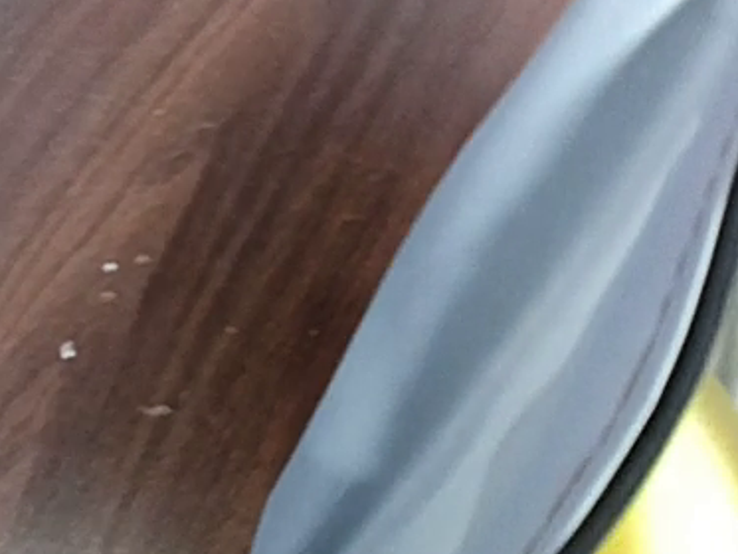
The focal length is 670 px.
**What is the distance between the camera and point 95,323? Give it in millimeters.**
The depth is 145 mm.

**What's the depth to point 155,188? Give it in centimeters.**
Its depth is about 15.1 cm.

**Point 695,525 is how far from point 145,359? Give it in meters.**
0.120 m or so.

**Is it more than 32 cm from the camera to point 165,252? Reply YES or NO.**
NO

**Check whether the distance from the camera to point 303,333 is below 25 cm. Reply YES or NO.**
YES

